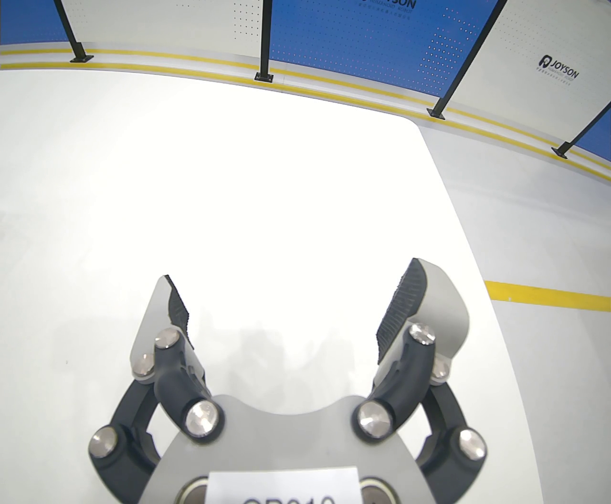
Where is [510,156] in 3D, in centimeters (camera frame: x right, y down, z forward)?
(188.6, -75.2, 204.0)

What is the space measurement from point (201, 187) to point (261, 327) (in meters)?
0.174

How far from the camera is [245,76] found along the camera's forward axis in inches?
71.30

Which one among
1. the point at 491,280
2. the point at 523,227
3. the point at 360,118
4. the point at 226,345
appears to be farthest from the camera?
the point at 523,227

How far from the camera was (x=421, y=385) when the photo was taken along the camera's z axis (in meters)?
0.065

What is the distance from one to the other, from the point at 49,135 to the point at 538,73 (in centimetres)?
290.6

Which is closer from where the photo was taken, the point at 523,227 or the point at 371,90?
the point at 523,227

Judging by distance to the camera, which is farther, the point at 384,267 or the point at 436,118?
the point at 436,118

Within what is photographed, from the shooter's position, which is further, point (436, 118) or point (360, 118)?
point (436, 118)

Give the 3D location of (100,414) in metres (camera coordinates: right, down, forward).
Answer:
(-0.134, 0.116, 0.143)

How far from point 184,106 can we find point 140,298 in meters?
0.304

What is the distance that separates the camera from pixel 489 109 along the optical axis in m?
2.022

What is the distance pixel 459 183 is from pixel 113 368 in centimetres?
198.6

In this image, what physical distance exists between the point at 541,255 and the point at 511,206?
396 mm

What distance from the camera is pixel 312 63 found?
1.774 m

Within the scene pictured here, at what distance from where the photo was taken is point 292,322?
202 mm

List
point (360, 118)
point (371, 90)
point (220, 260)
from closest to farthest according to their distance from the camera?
point (220, 260) → point (360, 118) → point (371, 90)

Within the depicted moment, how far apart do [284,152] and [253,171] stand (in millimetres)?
61

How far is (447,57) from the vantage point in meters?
1.692

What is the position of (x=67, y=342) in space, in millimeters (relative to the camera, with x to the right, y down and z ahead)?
(-173, 76, 162)

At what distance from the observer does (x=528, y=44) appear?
1.555m

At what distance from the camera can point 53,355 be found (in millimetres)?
155

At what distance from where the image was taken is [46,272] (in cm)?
18.6
